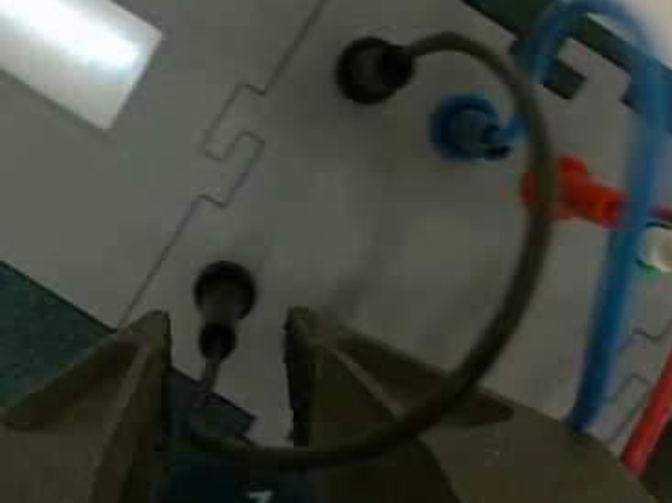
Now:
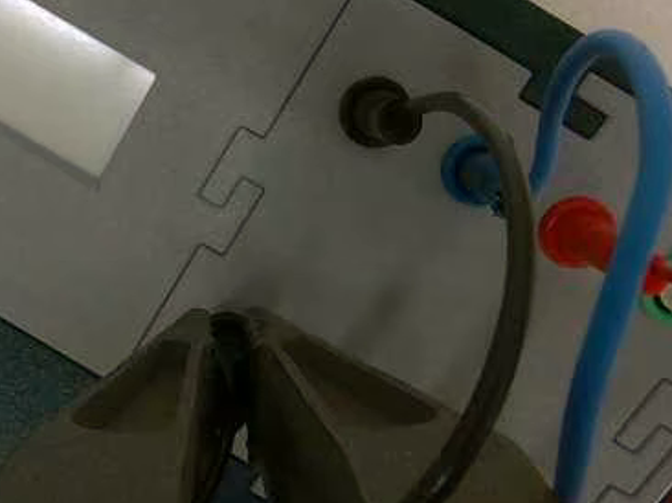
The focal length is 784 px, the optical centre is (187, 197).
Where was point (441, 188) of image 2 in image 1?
[429, 144]
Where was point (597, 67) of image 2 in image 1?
[575, 30]
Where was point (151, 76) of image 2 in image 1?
[158, 34]
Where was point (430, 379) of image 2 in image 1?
[414, 334]
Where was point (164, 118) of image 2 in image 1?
[169, 75]
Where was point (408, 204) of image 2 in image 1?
[398, 160]
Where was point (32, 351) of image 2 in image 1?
[37, 298]
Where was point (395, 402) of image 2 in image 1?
on the gripper
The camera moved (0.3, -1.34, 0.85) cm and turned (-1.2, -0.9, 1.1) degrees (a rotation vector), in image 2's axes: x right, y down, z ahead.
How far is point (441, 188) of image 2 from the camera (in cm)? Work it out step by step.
Match in image 1: (429, 144)
Lens distortion: small
Corrected for the turn = (429, 144) rotated by (1.2, 0.9, -1.1) degrees = (442, 122)
Parallax in y = 122 - 188 = -66 px
Pixels from centre = 122 - 197 = -75 px
Depth = (focal length * move down - pixels from centre * move ahead) / parallax = (784 * (-1.34) - (-75) * 0.85) / (-66) = (-1050.56 - (-63.75)) / (-66) = -986.81 / (-66) = 15.0 cm
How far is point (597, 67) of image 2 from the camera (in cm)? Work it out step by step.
Match in image 1: (575, 30)
Lens distortion: small
Corrected for the turn = (575, 30) rotated by (1.2, 0.9, -1.1) degrees = (589, 4)
Parallax in y = 4 - 67 = -63 px
Pixels from centre = 4 - 197 = -193 px
Depth = (focal length * move down - pixels from centre * move ahead) / parallax = (784 * (-1.34) - (-193) * 0.85) / (-63) = (-1050.56 - (-164.05)) / (-63) = -886.51 / (-63) = 14.1 cm
